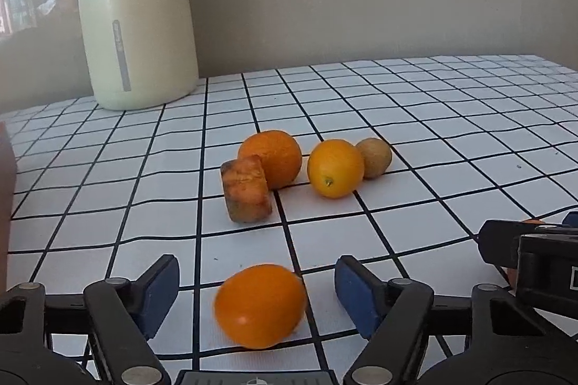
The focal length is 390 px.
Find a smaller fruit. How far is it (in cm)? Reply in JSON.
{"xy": [375, 150], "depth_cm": 23.8}
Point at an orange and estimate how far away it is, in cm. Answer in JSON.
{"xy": [258, 307], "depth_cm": 13.1}
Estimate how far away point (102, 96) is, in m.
0.427
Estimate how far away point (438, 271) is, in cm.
16.5
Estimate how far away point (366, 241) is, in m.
0.193
